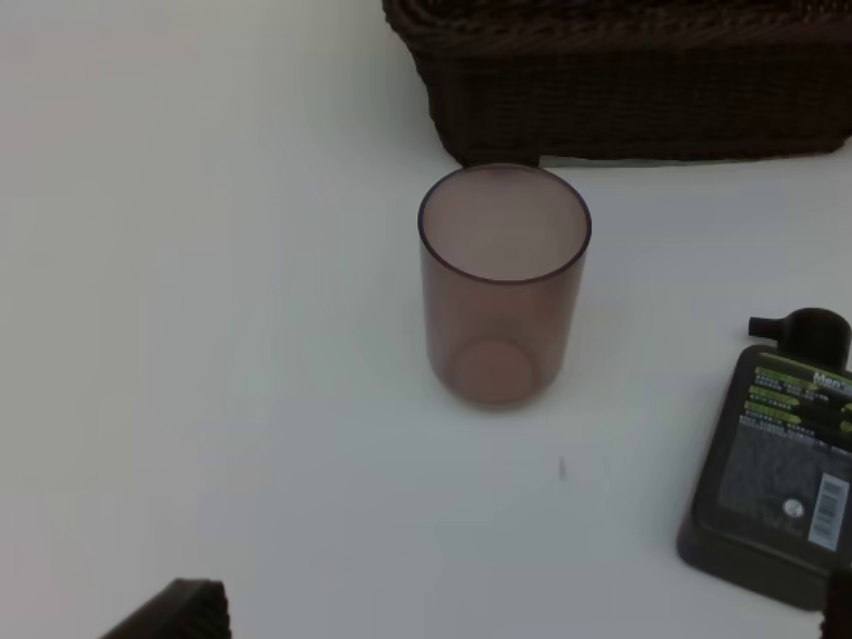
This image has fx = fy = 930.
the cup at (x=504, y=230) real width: 0.063 meters
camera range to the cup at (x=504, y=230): 0.413 meters
